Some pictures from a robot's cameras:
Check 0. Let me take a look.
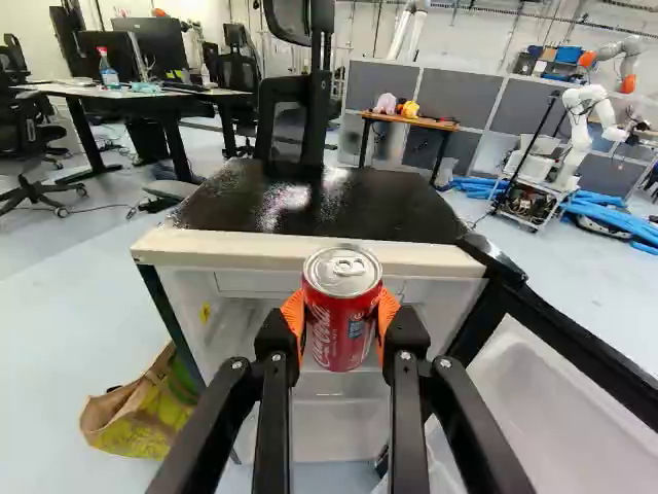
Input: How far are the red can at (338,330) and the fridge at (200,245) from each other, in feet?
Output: Approximately 0.7 ft.
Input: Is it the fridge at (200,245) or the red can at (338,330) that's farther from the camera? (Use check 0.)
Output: The fridge.
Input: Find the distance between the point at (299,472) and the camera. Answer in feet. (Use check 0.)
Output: Approximately 2.4 ft.
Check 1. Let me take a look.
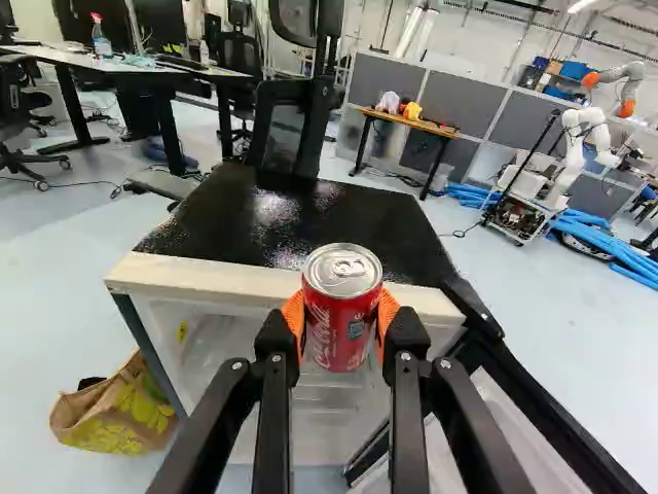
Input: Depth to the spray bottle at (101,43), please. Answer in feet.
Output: Approximately 5.1 ft.
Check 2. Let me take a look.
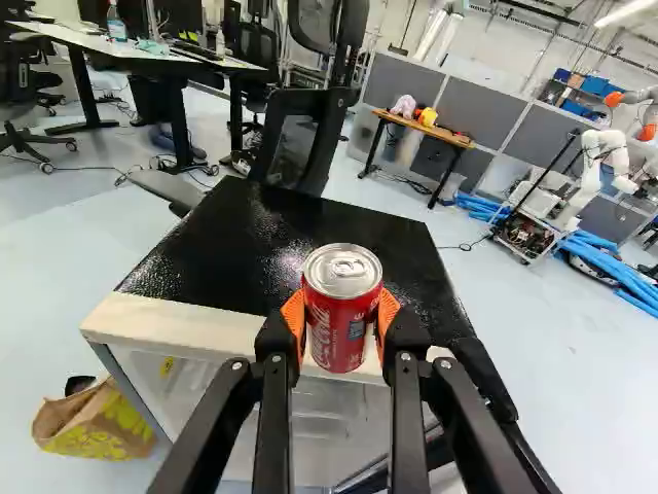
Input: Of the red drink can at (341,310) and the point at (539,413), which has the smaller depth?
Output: The red drink can at (341,310).
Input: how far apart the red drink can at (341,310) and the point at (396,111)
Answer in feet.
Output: Approximately 9.7 ft.
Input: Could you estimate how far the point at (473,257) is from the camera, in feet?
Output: Approximately 7.3 ft.
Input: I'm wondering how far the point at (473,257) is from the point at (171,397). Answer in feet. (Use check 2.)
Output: Approximately 7.8 ft.
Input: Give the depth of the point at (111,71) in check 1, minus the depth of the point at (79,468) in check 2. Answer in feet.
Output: 2.0 ft.
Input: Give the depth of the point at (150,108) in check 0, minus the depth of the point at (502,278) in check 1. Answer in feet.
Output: -1.4 ft.
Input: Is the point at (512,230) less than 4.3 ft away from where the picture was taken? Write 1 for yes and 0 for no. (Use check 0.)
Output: 0
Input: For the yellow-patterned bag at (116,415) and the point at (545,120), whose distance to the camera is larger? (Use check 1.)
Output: The point at (545,120).
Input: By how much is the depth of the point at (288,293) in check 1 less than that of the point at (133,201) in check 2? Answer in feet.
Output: 4.2 ft.
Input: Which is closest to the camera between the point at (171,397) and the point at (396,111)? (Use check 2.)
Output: The point at (171,397).
